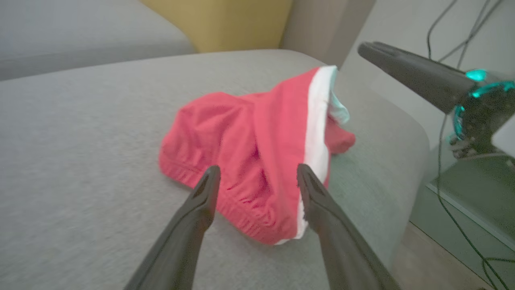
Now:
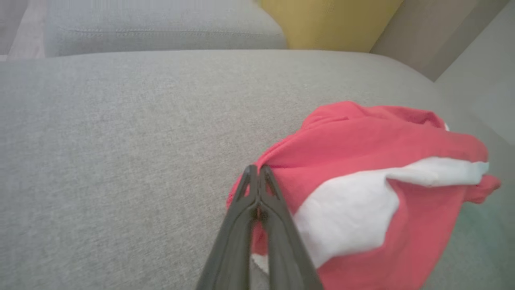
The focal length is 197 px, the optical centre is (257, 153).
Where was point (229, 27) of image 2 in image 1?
[124, 40]
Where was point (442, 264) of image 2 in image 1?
hidden
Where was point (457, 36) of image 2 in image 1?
[344, 22]
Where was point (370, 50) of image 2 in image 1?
[279, 45]
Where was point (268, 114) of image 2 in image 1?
[134, 119]
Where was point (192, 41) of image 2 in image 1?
[83, 59]
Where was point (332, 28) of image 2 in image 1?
[232, 30]
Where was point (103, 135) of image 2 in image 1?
out of view
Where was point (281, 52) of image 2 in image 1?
[170, 58]
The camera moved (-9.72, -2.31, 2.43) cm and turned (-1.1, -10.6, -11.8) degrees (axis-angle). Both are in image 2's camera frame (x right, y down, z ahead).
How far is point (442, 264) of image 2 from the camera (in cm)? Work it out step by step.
Same point in image 1: hidden, so can't triangulate
Depth ~ 16.4 cm
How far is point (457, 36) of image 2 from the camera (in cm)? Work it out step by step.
Same point in image 1: (344, 22)
Lens distortion: too large to triangulate
Depth ~ 52.8 cm
